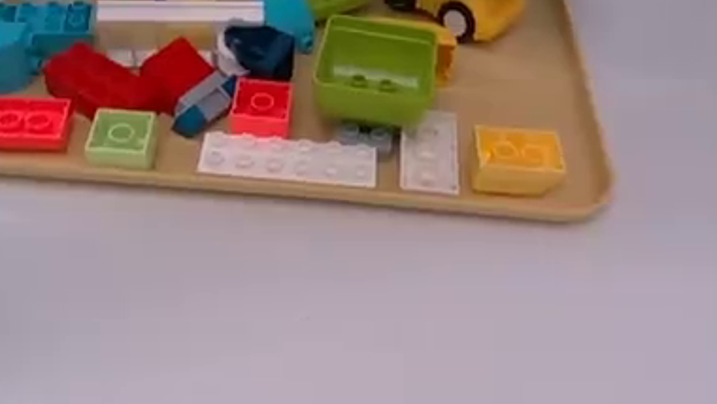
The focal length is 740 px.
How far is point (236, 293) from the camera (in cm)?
36.6
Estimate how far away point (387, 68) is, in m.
0.436
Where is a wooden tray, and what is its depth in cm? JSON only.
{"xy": [519, 80], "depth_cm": 47.7}
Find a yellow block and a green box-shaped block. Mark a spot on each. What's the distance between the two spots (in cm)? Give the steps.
Yellow block: at (519, 161), depth: about 40.0 cm
Green box-shaped block: at (372, 76), depth: about 43.4 cm
Gap across the image: about 9.4 cm
Depth gap = 43.4 - 40.0 = 3.4 cm
Total distance = sqrt(gap across the image^2 + depth gap^2) = sqrt(9.4^2 + 3.4^2) = 10.0 cm
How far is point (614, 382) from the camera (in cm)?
34.9
